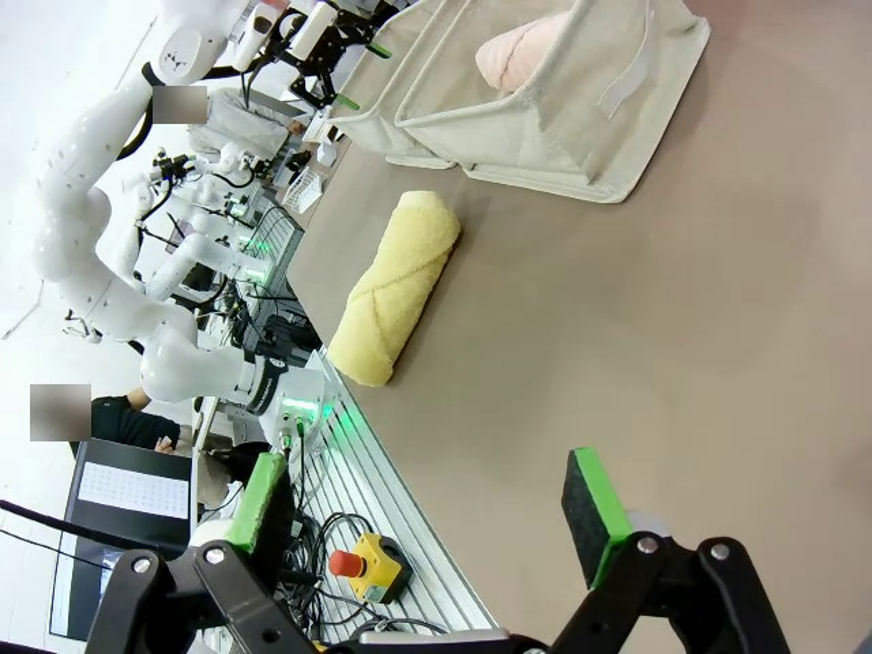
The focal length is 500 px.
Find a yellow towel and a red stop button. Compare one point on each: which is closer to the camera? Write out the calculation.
Yellow towel: at (395, 286), depth ≈ 52.7 cm
Red stop button: at (369, 567), depth ≈ 62.5 cm
Depths: 52.7 < 62.5
Answer: yellow towel
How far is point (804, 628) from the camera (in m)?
0.166
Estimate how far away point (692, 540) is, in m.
0.239
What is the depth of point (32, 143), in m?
3.368
